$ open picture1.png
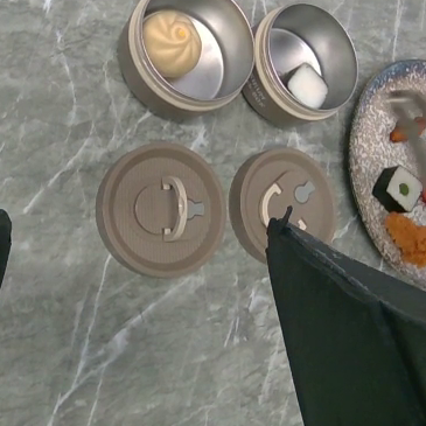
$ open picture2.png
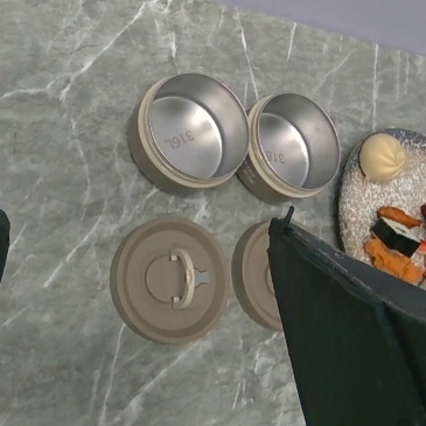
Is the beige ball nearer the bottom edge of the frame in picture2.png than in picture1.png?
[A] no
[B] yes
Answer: [B] yes
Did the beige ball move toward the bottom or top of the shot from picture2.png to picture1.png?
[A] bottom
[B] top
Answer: [B] top
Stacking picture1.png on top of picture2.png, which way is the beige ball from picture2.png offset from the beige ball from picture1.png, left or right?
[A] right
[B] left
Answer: [A] right
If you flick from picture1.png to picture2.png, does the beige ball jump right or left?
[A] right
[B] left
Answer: [A] right
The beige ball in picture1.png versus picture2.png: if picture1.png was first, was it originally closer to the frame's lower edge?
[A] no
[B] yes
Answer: [A] no
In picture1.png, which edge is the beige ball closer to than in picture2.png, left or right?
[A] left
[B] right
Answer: [A] left
